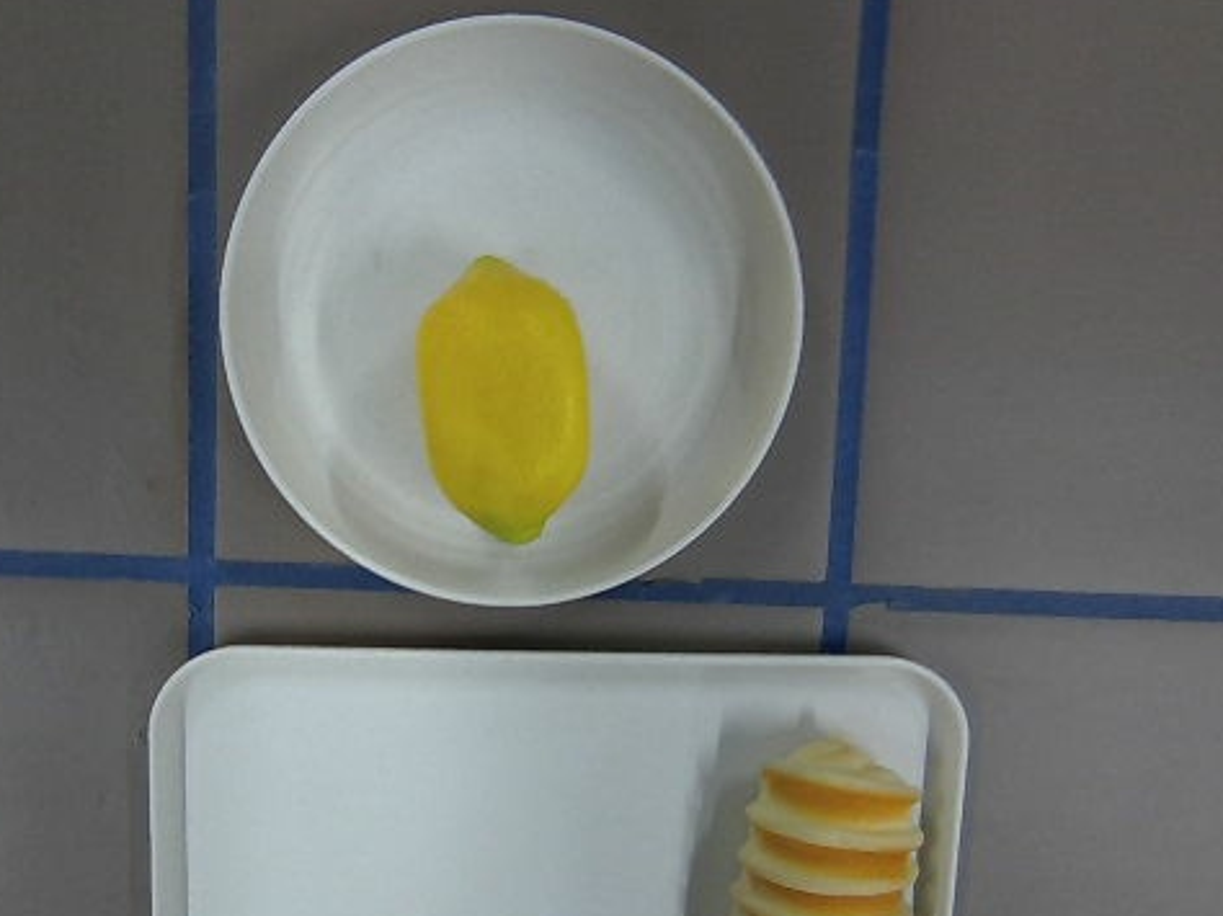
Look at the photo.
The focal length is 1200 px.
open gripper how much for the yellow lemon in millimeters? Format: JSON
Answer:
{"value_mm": 53}
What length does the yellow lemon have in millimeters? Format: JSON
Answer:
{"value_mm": 94}
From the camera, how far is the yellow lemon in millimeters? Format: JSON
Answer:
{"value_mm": 380}
